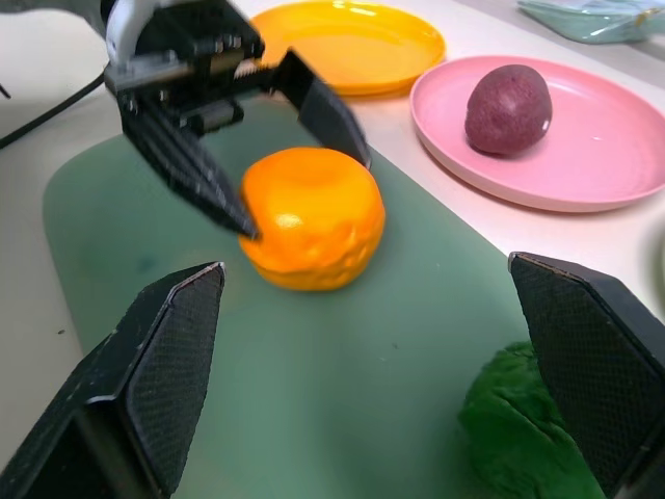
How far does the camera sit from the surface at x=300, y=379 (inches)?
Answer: 7.1
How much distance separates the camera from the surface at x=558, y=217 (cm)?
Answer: 26.0
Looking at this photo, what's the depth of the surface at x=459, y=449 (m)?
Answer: 0.161
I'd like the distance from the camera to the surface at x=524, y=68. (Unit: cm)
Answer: 28.3
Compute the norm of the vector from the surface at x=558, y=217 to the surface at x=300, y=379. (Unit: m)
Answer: 0.194
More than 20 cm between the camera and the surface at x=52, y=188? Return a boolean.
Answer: True
